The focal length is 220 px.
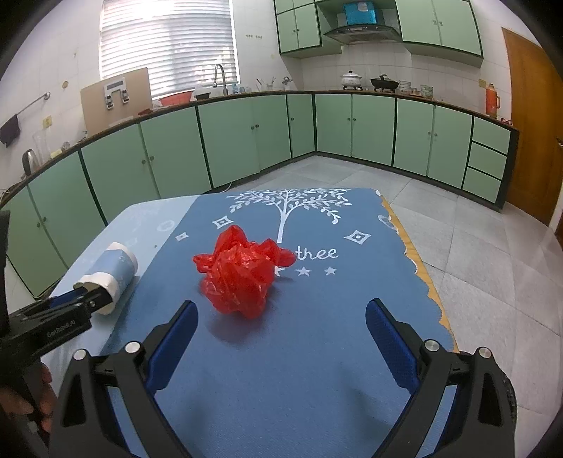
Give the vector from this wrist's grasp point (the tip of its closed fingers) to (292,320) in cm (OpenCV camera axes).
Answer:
(0.8, 3.1, 4.2)

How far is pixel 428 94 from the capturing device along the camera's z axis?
48.98 inches

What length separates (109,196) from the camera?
105.2cm

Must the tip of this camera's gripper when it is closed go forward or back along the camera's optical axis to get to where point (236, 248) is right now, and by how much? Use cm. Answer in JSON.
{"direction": "forward", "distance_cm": 2.8}

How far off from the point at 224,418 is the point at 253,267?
11.2 centimetres

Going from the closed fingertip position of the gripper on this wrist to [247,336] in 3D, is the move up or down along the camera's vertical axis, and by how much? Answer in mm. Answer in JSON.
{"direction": "down", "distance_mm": 41}

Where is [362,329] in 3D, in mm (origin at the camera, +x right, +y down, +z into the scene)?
(65, 72, 156)

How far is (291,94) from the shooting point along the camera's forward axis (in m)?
1.791

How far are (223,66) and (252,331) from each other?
248.2 centimetres

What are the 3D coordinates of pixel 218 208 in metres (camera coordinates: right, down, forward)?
(-0.105, -0.053, 0.344)

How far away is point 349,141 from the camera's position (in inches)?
79.76

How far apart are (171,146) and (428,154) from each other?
2.089m

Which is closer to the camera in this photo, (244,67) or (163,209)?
(163,209)

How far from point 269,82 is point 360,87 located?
3.557ft

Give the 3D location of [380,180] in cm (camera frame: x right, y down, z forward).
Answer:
(86.1, -52.6, 170.1)

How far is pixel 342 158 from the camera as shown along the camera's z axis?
86.89 inches

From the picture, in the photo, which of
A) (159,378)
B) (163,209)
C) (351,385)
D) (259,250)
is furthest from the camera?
(163,209)

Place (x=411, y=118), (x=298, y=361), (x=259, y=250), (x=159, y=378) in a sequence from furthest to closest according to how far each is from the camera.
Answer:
(x=411, y=118)
(x=259, y=250)
(x=298, y=361)
(x=159, y=378)

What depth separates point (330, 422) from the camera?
0.326 ft

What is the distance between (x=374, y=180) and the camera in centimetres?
169.8

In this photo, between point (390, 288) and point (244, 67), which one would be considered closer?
point (390, 288)

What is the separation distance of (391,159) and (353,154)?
1.410 feet

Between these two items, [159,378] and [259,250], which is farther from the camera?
[259,250]

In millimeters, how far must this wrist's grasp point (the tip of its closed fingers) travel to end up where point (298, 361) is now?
55

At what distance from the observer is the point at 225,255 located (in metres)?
0.147

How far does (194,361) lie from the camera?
0.467 feet

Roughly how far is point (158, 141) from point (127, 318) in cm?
141.1
